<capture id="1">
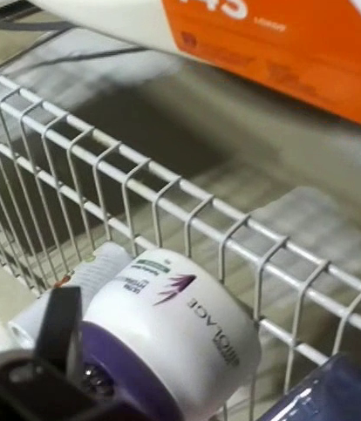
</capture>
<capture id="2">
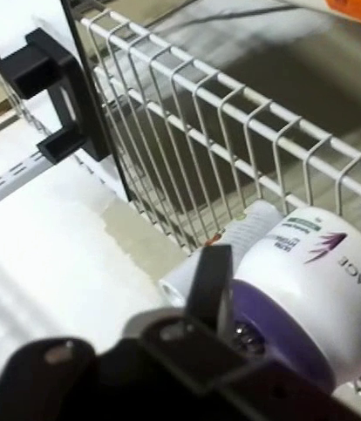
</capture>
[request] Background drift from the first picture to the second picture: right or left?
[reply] Right
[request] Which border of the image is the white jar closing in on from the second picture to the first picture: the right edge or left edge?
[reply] Left edge
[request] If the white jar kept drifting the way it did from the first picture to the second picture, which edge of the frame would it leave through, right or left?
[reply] Right
